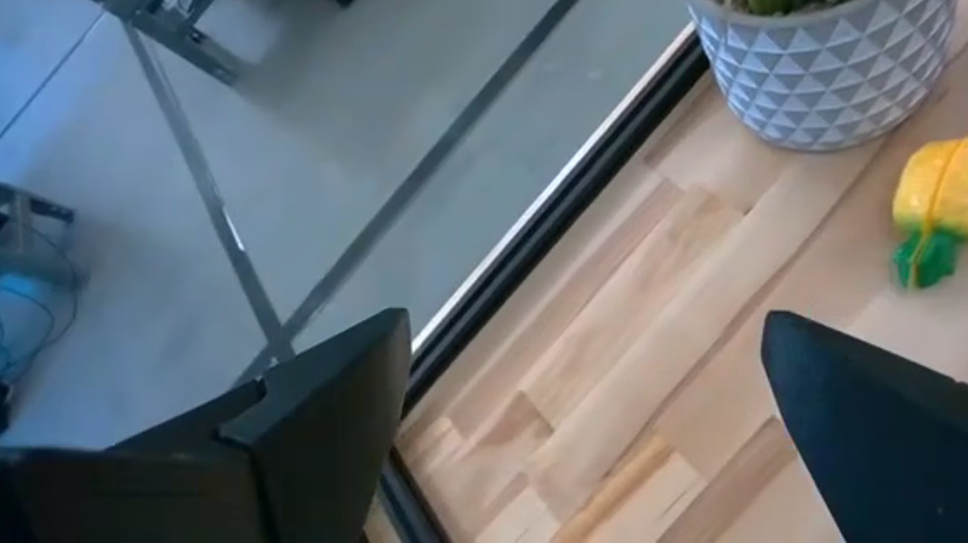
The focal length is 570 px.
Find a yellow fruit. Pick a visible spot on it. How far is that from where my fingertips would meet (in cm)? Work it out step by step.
Where the fingertips would meet: pixel (589, 333), depth: about 11.0 cm
Yellow fruit: pixel (954, 194), depth: about 27.3 cm
Forward = object depth - fingertip depth = 27.3 - 11.0 = 16.3 cm
Right of the fingertips: about 19.4 cm
Down from the fingertips: about -3.9 cm
Total distance = sqrt(forward^2 + right^2 + down^2) = sqrt(16.3^2 + 19.4^2 + (-3.9)^2) = 25.6 cm
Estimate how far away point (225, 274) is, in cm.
212.3
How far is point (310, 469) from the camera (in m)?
0.07
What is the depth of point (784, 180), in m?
0.36
